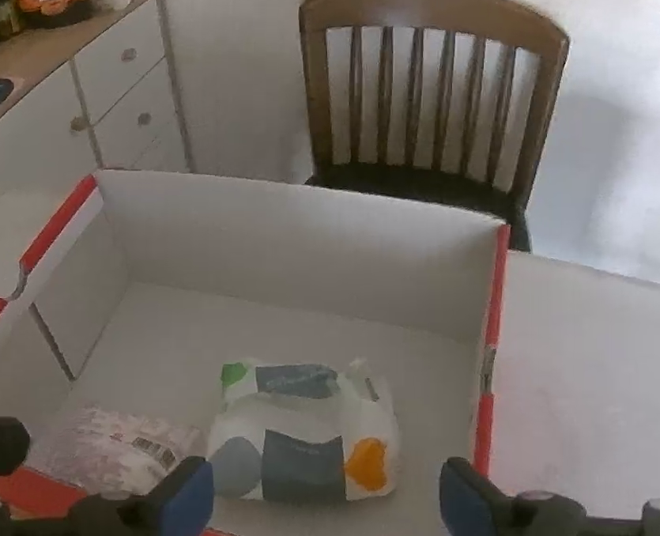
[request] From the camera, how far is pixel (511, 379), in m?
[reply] Close to 0.381m.
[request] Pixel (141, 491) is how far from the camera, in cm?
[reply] About 28.4cm.
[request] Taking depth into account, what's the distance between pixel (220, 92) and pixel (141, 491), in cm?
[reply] roughly 101.2cm
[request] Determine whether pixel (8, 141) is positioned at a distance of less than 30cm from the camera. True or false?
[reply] False.
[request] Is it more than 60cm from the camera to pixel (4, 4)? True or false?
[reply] True.
